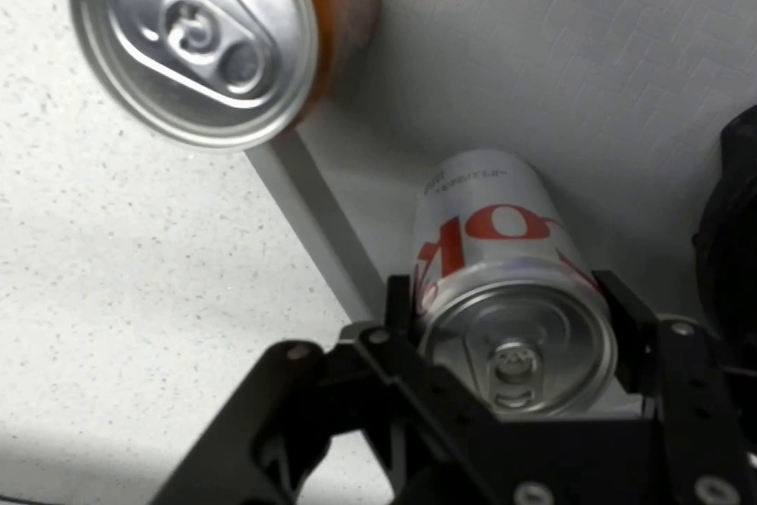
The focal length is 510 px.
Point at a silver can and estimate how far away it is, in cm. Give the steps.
Pixel: (509, 300)
Opposite edges: (414, 295), (589, 273)
Size in pixels = sqrt((589 - 414)^2 + (295 - 273)^2) = 176 px
Real size ≈ 5.0 cm
Depth = focal length * real size / size in pixels = 510 * 5.0 / 176 = 14.5 cm
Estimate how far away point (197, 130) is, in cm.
12.2
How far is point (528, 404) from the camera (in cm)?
15.2
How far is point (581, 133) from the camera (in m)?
0.220
